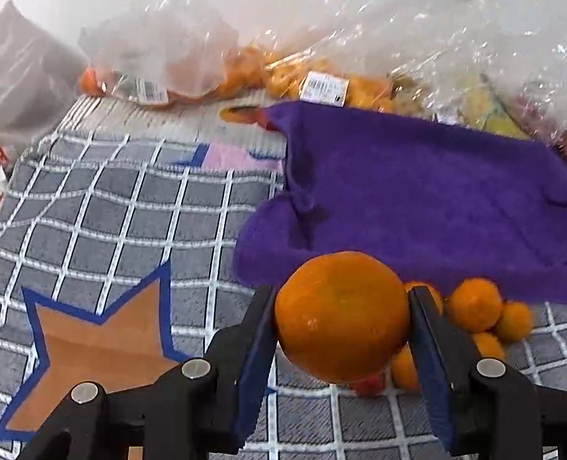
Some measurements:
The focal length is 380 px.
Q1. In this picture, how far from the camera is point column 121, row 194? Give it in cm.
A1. 32.3 cm.

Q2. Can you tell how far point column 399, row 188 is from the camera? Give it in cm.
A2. 36.9 cm.

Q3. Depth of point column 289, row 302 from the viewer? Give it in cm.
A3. 10.6 cm.

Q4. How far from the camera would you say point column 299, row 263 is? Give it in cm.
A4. 26.7 cm.

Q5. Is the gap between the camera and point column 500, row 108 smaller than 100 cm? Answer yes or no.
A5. Yes.

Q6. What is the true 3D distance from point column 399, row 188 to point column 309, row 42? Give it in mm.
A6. 211 mm.

